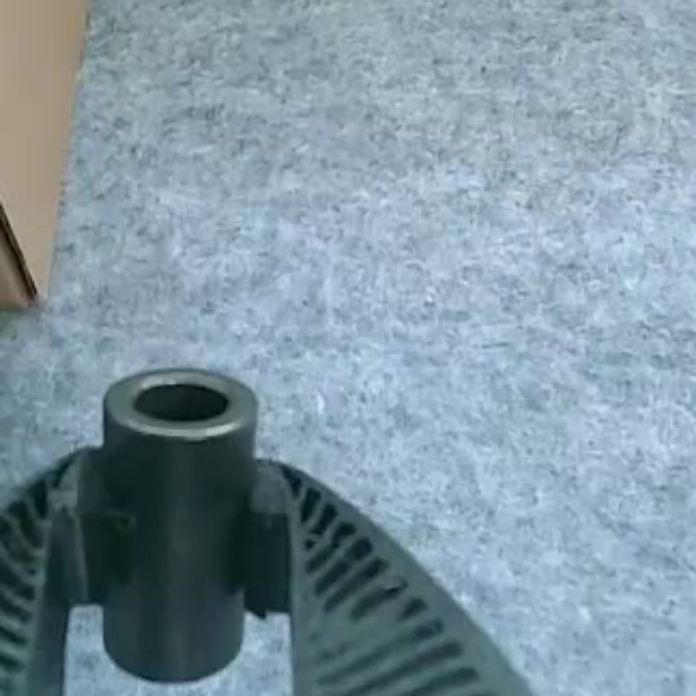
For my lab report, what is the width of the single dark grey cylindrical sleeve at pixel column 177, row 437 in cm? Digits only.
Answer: 1.8
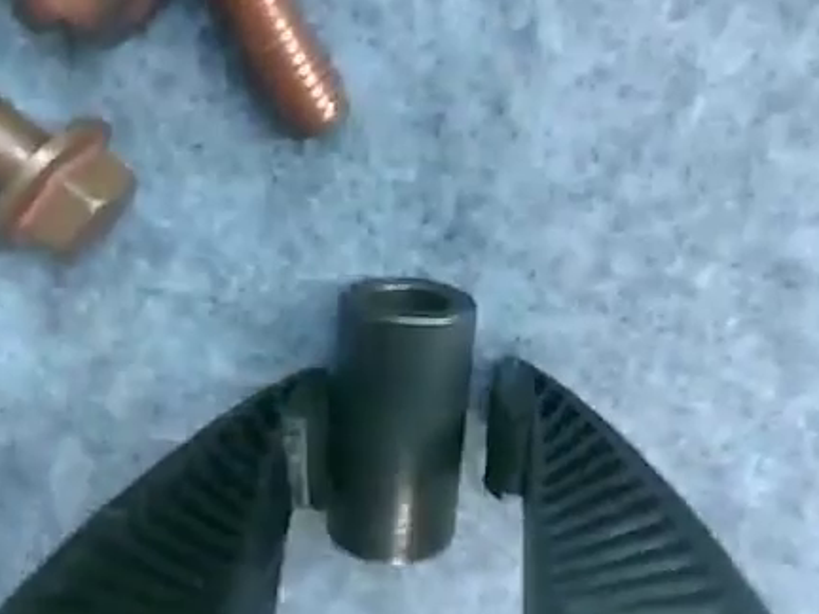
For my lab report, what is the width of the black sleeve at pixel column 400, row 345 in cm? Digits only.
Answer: 1.8
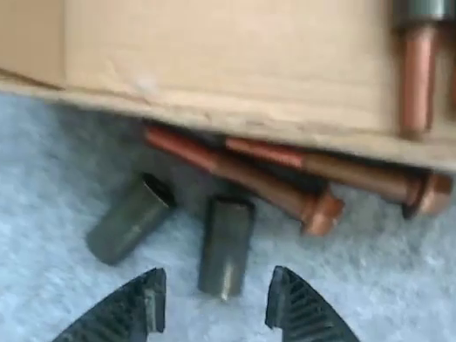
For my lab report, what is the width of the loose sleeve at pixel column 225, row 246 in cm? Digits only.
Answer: 1.8
